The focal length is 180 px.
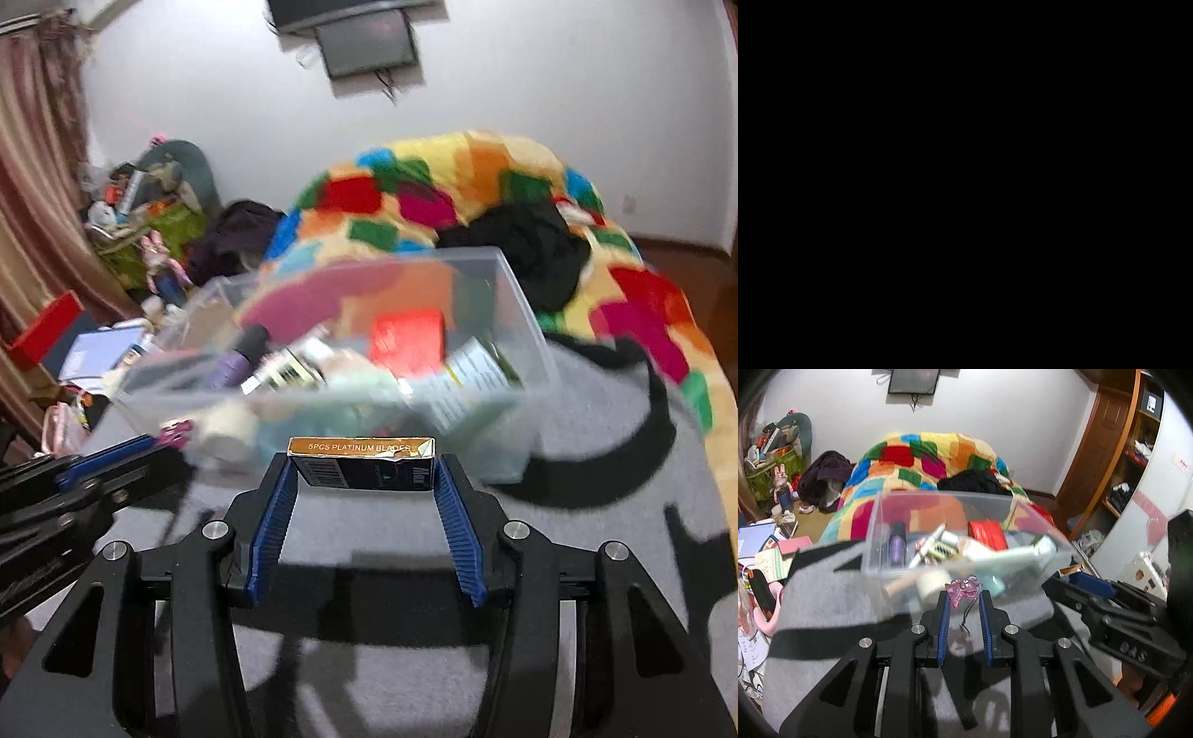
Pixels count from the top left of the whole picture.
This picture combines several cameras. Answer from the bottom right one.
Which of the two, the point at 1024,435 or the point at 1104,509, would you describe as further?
the point at 1024,435

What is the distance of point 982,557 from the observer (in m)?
0.241

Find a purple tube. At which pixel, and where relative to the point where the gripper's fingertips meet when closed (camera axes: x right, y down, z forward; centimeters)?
(897, 546), offset (-9.0, -4.2, 8.8)

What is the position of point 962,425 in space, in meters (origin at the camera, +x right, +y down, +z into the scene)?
(-0.037, -1.206, 1.337)

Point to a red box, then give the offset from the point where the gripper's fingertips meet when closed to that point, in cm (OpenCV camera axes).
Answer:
(988, 535), offset (3.7, -6.2, 15.0)

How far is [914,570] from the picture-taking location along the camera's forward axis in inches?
5.13

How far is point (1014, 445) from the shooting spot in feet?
5.343

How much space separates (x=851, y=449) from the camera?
1150 millimetres

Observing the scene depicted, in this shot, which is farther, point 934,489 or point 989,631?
point 934,489

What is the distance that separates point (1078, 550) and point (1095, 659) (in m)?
1.473

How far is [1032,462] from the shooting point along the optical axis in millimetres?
1839

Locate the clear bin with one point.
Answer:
[966, 502]

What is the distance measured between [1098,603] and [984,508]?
24.4 cm

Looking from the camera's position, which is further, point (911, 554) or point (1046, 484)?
point (1046, 484)

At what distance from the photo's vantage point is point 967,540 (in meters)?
0.259

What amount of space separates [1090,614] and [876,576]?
0.154 m

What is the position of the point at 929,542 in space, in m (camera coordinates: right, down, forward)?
(-0.051, -0.013, 0.242)

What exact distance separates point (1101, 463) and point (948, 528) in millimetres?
2136

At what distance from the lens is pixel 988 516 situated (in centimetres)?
31.4

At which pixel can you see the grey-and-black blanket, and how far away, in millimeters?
(832,604), 149 millimeters

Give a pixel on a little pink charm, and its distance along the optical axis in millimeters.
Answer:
(962, 590), 132 millimeters

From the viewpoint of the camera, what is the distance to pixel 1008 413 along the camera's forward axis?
4.301 feet
